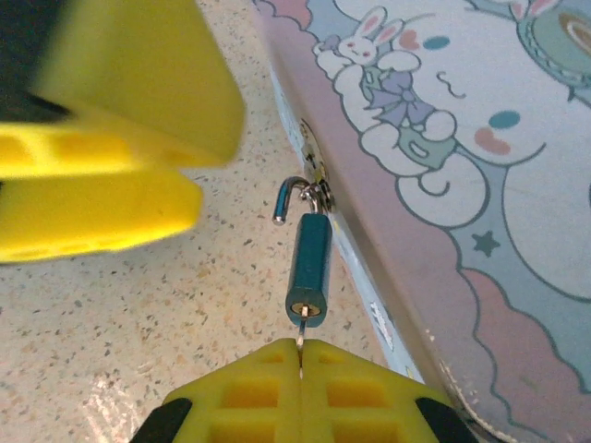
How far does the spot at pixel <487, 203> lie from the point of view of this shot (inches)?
About 3.3 in.
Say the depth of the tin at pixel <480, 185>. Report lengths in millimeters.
Maybe 86 mm.
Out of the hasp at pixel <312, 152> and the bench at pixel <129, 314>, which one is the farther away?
The bench is deeper.
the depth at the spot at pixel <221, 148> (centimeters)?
Maybe 6.7 cm.
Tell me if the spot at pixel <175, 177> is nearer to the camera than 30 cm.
yes
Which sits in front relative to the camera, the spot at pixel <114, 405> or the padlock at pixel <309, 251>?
The padlock at pixel <309, 251> is nearer the lens.
